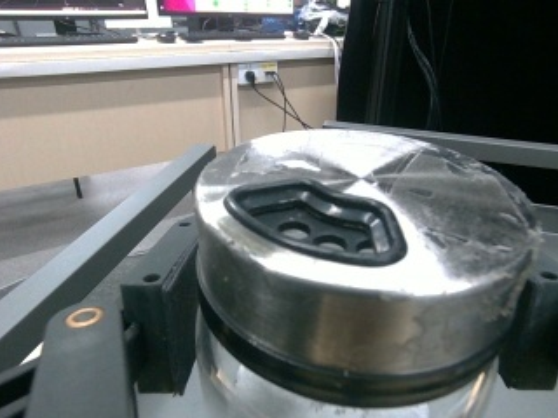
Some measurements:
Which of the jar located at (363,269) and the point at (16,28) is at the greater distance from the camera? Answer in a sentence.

I think the point at (16,28).

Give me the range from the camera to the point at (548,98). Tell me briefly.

829 mm.

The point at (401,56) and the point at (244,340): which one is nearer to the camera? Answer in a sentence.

I'd say the point at (244,340).

